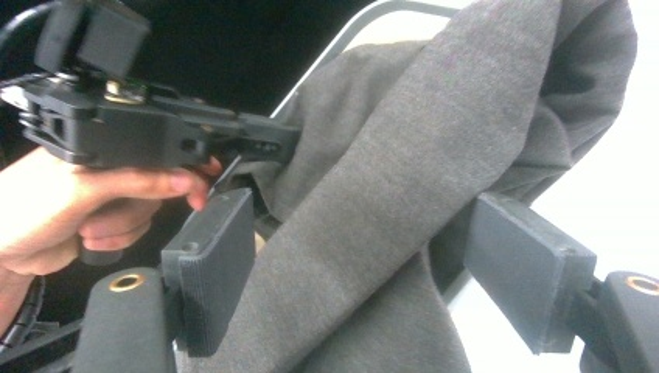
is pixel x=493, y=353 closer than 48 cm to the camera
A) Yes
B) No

A

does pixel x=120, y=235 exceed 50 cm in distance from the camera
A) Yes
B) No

B

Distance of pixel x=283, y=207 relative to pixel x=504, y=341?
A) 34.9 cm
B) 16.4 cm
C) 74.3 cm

B

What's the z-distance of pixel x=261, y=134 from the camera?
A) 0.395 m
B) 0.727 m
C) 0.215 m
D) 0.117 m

C

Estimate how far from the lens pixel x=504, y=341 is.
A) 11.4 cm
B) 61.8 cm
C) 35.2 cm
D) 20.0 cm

D

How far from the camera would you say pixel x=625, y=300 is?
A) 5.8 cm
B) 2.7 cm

A

